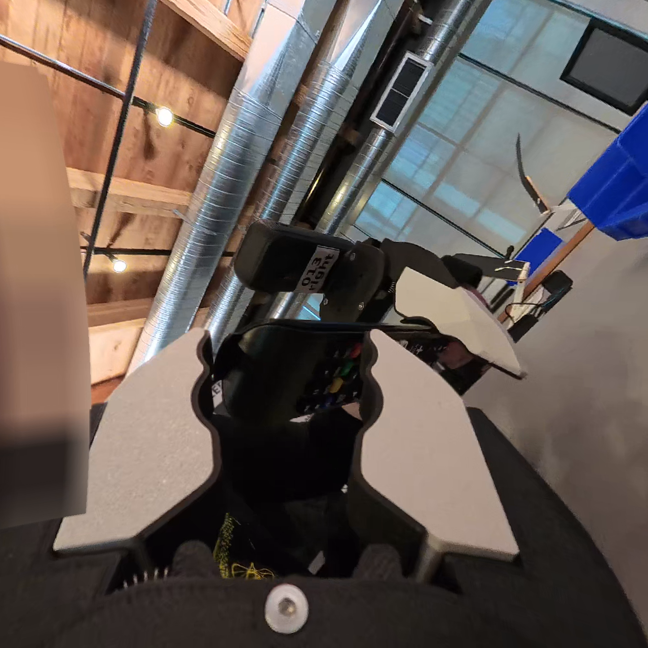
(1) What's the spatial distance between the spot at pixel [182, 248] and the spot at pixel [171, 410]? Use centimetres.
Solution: 339 cm
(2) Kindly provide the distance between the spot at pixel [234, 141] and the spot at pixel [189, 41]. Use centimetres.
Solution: 70 cm
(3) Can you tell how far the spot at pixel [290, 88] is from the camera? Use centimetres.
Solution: 288 cm
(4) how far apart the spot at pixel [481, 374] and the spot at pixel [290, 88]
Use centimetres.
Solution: 291 cm
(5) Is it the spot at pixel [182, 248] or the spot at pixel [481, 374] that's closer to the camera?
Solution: the spot at pixel [481, 374]
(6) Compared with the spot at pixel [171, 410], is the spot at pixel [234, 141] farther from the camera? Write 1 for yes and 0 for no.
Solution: 1
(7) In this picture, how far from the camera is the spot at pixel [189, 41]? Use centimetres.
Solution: 270 cm
